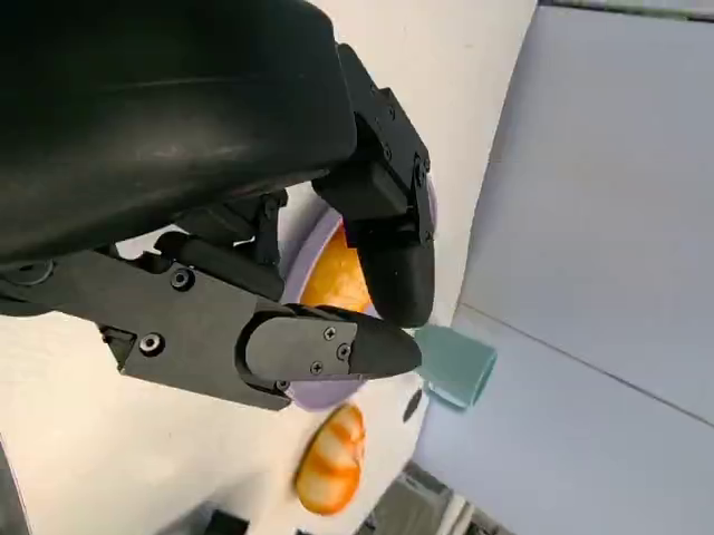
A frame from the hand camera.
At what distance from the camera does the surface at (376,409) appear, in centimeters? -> around 54.5 centimeters
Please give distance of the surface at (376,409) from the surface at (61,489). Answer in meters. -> around 0.388 meters
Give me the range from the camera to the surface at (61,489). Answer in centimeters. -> around 19.7 centimeters
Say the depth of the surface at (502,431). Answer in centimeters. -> around 69.3 centimeters
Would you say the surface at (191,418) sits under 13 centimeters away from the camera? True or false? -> false
